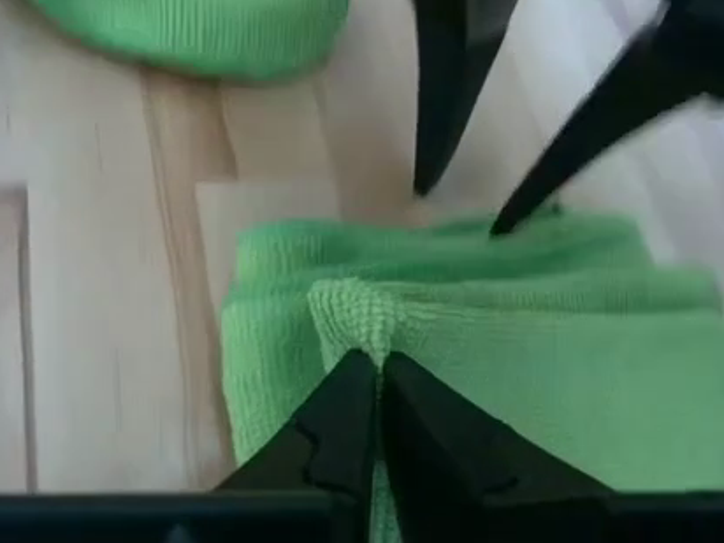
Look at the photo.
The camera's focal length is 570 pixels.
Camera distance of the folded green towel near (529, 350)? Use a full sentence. The folded green towel near (529, 350) appears at a camera distance of 15.8 cm.
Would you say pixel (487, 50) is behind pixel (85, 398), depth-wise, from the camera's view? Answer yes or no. Yes.
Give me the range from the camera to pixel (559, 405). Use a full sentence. Measured from the camera, pixel (559, 405) is 15.7 cm away.
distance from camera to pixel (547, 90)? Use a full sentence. The distance from the camera to pixel (547, 90) is 23.8 cm.
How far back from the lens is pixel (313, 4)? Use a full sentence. The depth of pixel (313, 4) is 18.1 cm.
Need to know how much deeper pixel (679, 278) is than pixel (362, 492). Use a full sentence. Along the optical axis, pixel (679, 278) is offset behind pixel (362, 492) by 13.5 cm.
